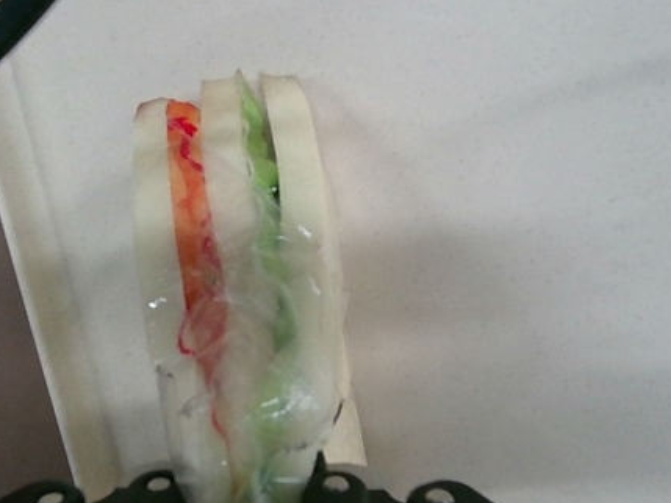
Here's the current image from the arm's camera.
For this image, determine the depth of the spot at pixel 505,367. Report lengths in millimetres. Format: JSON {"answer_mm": 191}
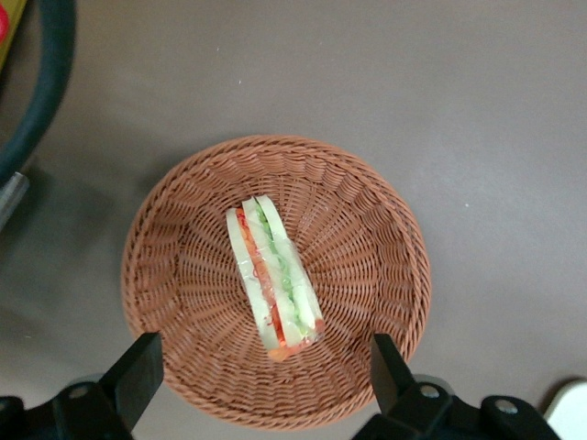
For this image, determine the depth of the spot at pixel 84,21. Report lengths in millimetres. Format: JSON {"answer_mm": 353}
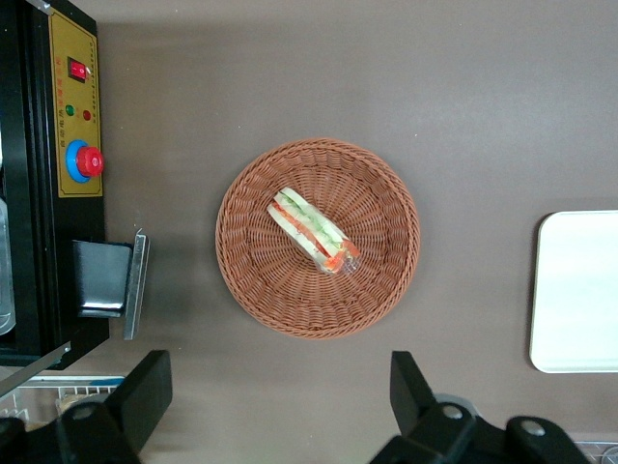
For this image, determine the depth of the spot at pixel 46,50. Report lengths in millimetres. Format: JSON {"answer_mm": 442}
